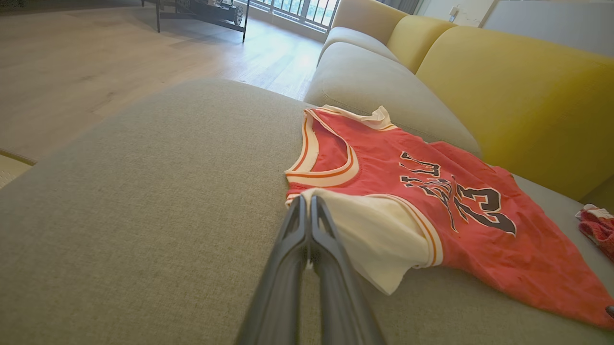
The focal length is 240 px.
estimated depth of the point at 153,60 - 123 centimetres
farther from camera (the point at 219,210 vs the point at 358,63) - the point at 358,63
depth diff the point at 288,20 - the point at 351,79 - 224 centimetres
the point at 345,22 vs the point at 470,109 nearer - the point at 470,109
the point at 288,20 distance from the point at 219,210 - 339 centimetres
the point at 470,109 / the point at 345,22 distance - 190 centimetres
